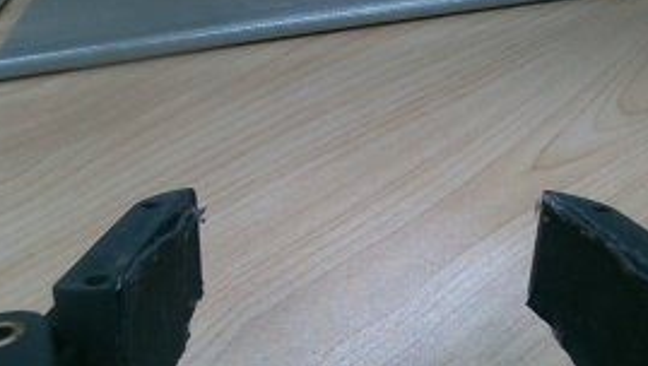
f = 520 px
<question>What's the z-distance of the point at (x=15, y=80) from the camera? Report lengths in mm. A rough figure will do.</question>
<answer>263mm.</answer>
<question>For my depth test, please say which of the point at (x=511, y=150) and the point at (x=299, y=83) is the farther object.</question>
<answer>The point at (x=299, y=83).</answer>
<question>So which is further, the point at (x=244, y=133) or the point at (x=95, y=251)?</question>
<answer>The point at (x=244, y=133).</answer>
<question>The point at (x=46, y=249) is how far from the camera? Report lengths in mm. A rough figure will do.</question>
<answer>176mm.</answer>
